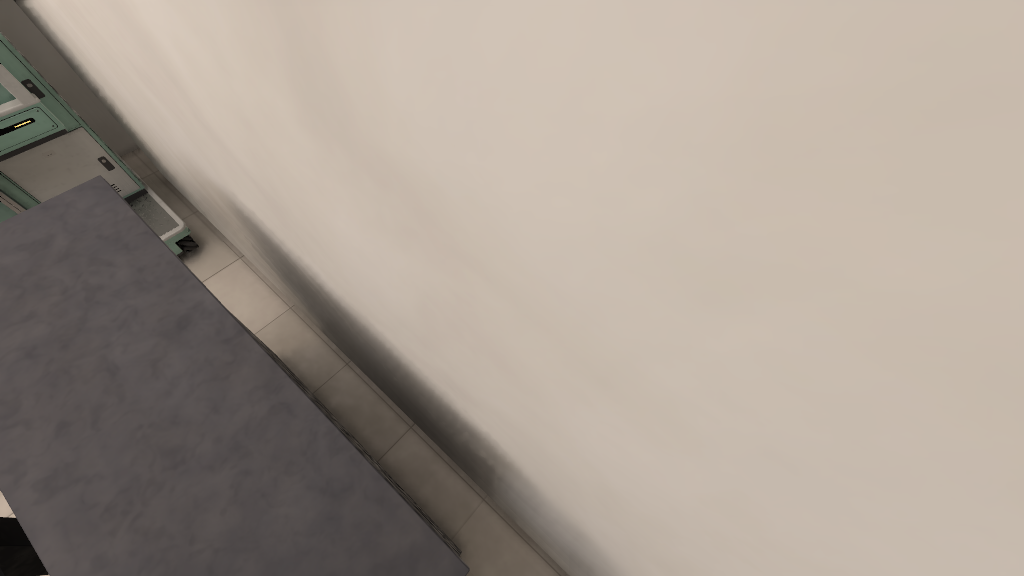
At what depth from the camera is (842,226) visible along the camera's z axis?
11.7 cm

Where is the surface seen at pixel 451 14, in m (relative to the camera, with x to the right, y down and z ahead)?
(-0.023, -0.105, 0.163)

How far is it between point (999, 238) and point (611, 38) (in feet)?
0.353

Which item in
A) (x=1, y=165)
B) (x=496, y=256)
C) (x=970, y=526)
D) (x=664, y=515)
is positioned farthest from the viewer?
(x=1, y=165)

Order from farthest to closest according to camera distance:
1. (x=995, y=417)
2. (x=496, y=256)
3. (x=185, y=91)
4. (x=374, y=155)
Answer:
(x=185, y=91)
(x=374, y=155)
(x=496, y=256)
(x=995, y=417)

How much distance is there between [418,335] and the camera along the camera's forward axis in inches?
22.02

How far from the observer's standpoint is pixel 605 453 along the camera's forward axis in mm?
368

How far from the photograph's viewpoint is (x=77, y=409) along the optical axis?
619mm

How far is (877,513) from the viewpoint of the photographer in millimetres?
184

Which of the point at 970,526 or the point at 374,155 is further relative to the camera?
the point at 374,155

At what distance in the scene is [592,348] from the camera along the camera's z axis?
0.260 meters

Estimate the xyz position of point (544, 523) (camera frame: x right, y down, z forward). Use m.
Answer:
(0.071, 0.514, 0.923)

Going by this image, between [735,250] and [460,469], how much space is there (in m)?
1.466

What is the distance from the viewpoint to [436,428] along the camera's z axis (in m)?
1.142

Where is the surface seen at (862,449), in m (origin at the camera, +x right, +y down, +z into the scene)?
(0.137, 0.063, 0.166)

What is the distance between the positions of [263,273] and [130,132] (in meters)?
0.706

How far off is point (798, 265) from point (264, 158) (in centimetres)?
55.0

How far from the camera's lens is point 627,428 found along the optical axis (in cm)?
30.3

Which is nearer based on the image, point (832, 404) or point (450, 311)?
point (832, 404)

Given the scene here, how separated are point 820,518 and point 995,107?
21.0cm

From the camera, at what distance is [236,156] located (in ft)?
1.964

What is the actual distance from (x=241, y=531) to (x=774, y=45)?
730mm

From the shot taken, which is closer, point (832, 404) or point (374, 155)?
point (832, 404)
